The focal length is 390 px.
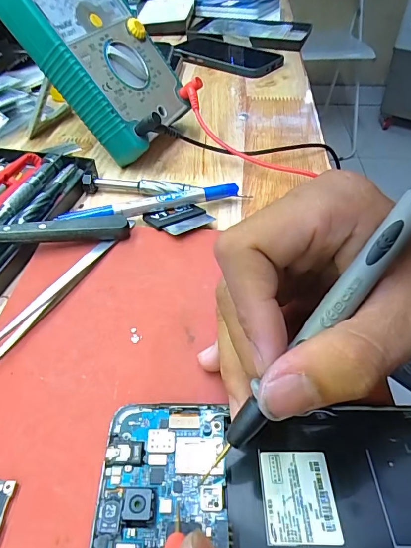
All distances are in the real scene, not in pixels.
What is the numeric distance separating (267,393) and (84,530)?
0.09m

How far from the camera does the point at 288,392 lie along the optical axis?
0.405 ft

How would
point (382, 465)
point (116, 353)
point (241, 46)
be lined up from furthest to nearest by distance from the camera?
point (241, 46), point (116, 353), point (382, 465)

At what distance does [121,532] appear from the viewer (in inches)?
5.40

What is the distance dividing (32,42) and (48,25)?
0.76 inches

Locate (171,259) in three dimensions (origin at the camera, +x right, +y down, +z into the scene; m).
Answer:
(-0.021, -0.009, 0.241)

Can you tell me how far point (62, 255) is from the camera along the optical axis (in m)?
0.24

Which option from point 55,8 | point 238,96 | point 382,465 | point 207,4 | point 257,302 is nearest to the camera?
point 257,302

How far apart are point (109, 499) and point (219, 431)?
48 mm

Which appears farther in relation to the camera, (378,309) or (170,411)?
(170,411)

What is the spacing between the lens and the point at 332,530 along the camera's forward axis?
0.14 metres

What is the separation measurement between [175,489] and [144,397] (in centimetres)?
4.2

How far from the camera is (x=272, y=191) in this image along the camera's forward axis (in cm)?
30.5

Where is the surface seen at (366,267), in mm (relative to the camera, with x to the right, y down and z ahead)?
(53, -2, 131)

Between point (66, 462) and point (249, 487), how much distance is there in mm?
73

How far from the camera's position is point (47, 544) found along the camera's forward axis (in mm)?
138

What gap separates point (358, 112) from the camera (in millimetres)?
1993

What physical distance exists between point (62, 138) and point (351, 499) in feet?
1.21

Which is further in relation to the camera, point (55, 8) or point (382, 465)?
point (55, 8)

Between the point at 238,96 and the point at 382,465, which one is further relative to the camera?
the point at 238,96

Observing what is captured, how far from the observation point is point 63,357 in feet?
0.63

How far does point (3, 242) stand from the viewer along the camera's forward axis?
9.09 inches

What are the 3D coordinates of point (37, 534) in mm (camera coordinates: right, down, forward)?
(-60, 92, 140)
